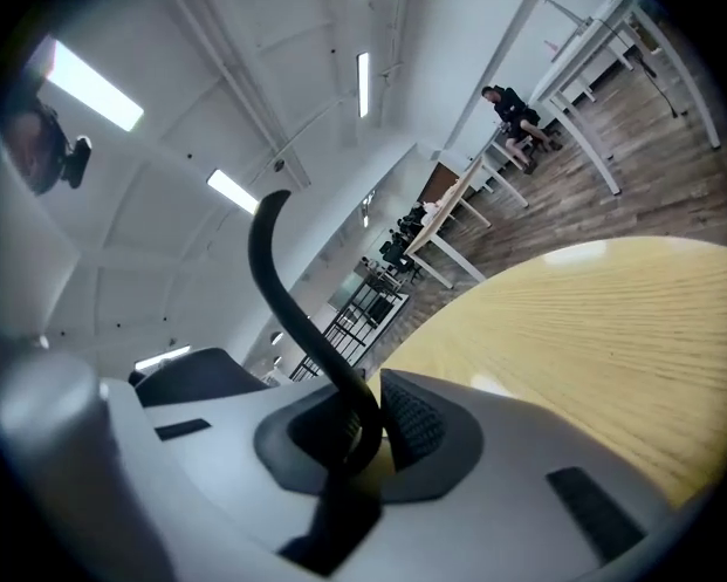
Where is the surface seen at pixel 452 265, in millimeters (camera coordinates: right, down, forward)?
(1424, -408, 2624)

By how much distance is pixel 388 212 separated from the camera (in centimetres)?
495.5

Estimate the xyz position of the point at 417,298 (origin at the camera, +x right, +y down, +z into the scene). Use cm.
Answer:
(98.2, 13.2, 314.0)

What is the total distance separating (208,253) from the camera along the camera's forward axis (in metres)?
2.84

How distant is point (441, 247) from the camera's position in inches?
56.80

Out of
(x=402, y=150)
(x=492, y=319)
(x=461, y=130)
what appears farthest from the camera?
(x=402, y=150)

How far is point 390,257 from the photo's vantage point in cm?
397.1

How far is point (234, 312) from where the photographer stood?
3.76 m

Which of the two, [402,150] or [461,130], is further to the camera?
[402,150]

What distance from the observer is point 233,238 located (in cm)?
312.9

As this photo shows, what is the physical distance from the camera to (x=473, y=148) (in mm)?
2914

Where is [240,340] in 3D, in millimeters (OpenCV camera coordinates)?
(-3043, 1234, 3832)

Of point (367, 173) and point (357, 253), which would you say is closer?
point (367, 173)

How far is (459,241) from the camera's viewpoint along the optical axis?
10.001 feet

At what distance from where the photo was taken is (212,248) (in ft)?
9.35

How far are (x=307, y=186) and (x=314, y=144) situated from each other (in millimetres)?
1003

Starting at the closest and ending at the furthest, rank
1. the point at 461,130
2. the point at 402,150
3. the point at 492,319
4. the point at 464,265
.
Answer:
the point at 492,319
the point at 464,265
the point at 461,130
the point at 402,150

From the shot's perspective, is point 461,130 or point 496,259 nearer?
point 496,259

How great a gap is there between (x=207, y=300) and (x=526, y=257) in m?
5.46

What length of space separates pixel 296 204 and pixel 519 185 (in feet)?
14.33

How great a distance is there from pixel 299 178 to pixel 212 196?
72.72 inches

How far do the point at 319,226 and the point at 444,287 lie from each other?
115.85 inches

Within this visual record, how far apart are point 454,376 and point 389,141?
5247 millimetres
